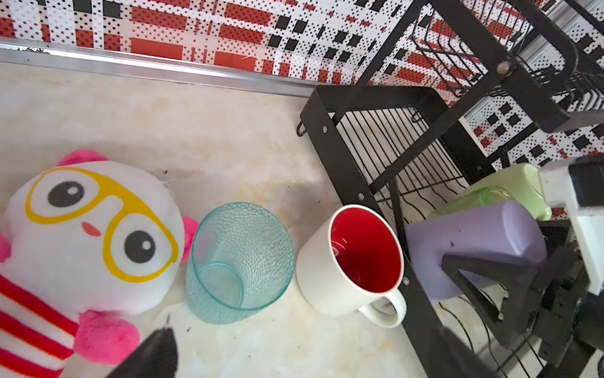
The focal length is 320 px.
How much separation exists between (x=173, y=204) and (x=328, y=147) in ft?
0.68

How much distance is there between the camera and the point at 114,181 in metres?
0.23

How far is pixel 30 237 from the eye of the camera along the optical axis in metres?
0.20

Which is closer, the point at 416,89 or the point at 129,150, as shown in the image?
the point at 129,150

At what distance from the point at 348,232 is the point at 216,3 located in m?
0.33

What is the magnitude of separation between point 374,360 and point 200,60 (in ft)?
1.45

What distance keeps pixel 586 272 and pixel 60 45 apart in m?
0.57

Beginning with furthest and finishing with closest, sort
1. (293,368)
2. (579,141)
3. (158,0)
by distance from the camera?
(579,141), (158,0), (293,368)

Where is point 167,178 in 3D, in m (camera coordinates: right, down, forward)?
(-0.144, -0.011, 0.341)

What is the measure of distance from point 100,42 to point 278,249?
0.36 meters

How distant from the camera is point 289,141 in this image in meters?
0.45

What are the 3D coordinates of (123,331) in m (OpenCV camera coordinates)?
(-0.119, 0.088, 0.217)

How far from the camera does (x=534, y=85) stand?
0.738ft

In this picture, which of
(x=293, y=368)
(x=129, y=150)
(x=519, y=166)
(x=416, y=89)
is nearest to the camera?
(x=293, y=368)

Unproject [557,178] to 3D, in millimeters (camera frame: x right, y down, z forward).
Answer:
(191, -8, 239)

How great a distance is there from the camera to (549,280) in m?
0.25

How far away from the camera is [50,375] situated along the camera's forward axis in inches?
7.85

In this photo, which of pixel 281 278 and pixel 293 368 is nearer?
pixel 281 278

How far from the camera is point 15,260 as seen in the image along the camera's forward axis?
7.65 inches

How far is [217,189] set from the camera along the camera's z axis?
0.36 meters

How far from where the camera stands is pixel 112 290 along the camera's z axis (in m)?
0.22

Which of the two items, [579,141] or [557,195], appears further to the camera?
[579,141]

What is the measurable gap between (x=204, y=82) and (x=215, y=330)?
0.30 m
